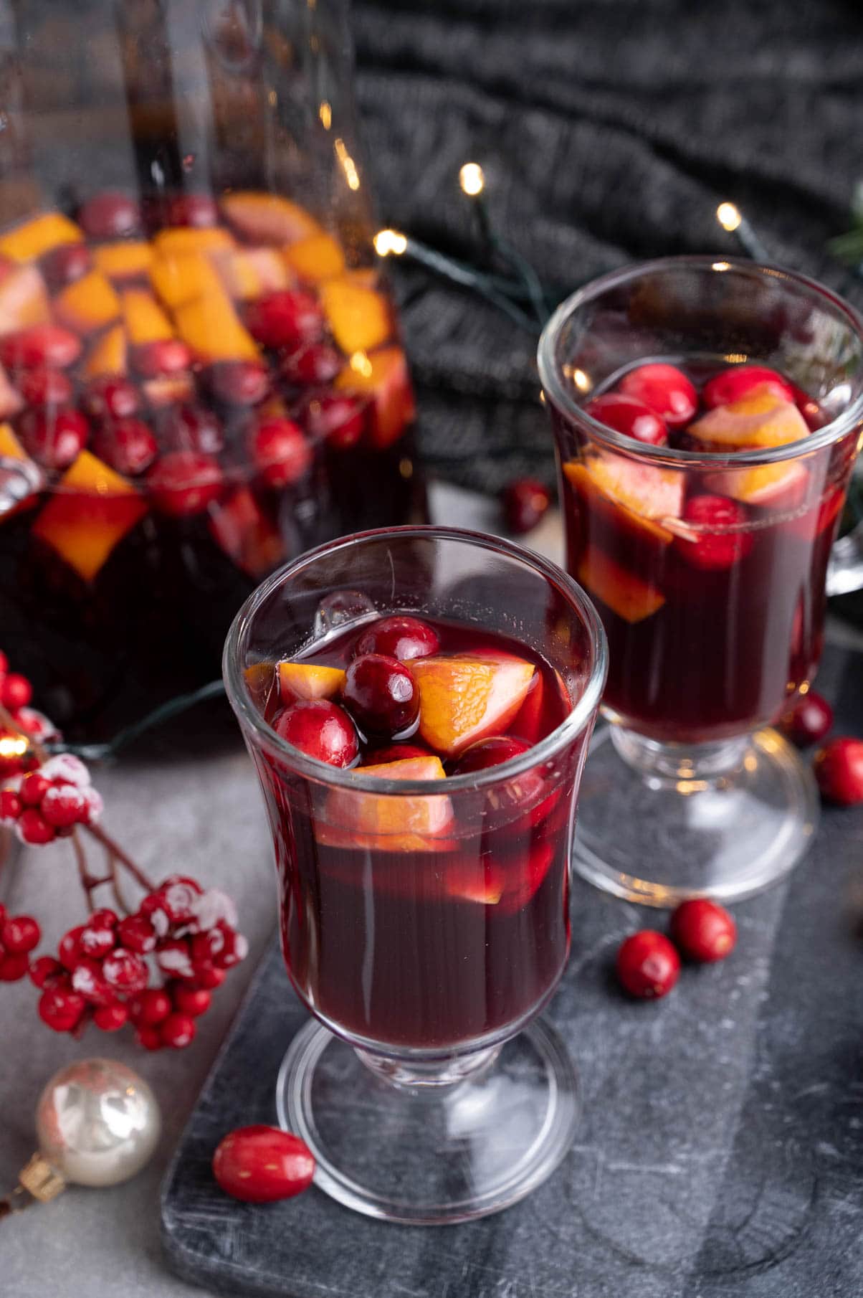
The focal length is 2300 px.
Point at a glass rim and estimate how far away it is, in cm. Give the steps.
Location: (414, 788)
Opposite edges: (225, 679), (606, 658)
Apparent span = √((606 - 225)² + (679 - 658)²) = 382 px
Actual span ≈ 7.5 cm
Depth = focal length × actual span / apparent span = 2300 × 7.5 / 382 = 45.2 cm
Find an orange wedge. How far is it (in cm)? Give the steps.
Location: (467, 697)
Opposite edges: (419, 717), (535, 670)
Apparent span = √((535 - 419)² + (717 - 670)²) = 125 px
Actual span ≈ 2.5 cm
Depth = focal length × actual span / apparent span = 2300 × 2.5 / 125 = 46.0 cm
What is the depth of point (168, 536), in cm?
54.6
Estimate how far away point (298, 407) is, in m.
0.554
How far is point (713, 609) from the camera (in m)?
0.522
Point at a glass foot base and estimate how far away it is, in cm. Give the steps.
Location: (430, 1126)
Opposite edges: (279, 1121), (573, 1129)
Apparent span = √((573 - 279)² + (1129 - 1121)²) = 294 px
Actual span ≈ 6.7 cm
Depth = focal length × actual span / apparent span = 2300 × 6.7 / 294 = 52.4 cm
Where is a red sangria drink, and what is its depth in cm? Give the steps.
Location: (422, 850)
Opposite edges: (411, 528), (432, 1219)
Apparent span = √((432 - 411)² + (1219 - 528)²) = 691 px
Actual span ≈ 14.3 cm
Depth = focal length × actual span / apparent span = 2300 × 14.3 / 691 = 47.6 cm
